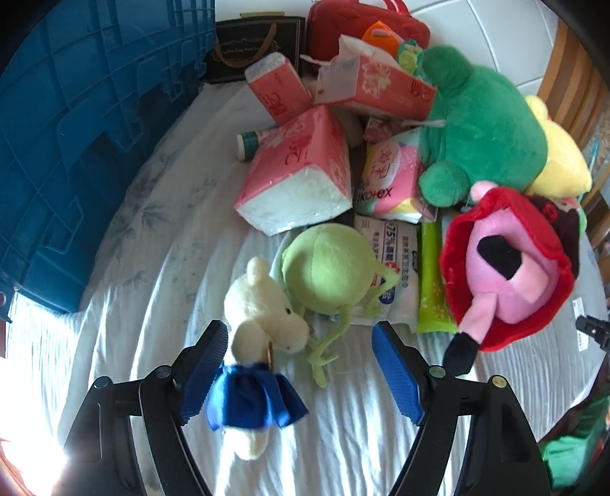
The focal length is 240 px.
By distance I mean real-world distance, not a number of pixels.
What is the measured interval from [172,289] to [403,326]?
19.3cm

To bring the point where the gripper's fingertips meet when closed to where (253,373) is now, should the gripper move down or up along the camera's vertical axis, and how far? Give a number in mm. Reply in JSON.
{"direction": "down", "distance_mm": 20}

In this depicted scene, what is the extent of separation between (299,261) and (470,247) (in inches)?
4.96

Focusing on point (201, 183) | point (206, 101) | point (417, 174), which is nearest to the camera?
point (417, 174)

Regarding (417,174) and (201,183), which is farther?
(201,183)

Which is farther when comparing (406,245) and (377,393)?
(406,245)

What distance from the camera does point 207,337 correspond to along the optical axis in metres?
0.091

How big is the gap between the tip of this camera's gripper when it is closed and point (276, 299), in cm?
1.9

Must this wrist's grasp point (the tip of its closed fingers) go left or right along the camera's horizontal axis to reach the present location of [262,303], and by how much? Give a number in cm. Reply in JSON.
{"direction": "left", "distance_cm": 2.1}

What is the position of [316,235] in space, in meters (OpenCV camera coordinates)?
(0.010, -0.017, 0.154)

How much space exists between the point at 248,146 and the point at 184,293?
17.8 cm

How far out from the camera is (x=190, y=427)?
124mm

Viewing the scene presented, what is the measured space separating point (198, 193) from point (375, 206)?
0.599ft

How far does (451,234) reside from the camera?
14.0 centimetres

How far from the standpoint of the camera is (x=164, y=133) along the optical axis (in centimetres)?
29.6

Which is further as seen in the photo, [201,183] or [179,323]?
[201,183]

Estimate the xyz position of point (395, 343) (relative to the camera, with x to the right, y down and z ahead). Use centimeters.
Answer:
(4.0, 3.5, 8.9)

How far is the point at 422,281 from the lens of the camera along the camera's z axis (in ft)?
0.547

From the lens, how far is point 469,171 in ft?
0.425

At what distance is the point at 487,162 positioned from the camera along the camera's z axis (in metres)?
0.115

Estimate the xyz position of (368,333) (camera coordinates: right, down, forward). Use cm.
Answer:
(5.2, 5.7, 17.1)

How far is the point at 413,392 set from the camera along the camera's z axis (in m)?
0.063

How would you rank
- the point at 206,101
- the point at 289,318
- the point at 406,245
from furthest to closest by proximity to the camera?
the point at 206,101 > the point at 406,245 > the point at 289,318

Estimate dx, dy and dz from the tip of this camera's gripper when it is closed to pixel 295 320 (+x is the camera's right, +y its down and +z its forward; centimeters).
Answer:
(-0.3, 0.0, 0.3)

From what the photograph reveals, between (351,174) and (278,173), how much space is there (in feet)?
0.341

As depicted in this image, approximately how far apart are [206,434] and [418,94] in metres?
0.337

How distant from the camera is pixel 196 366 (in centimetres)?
7.4
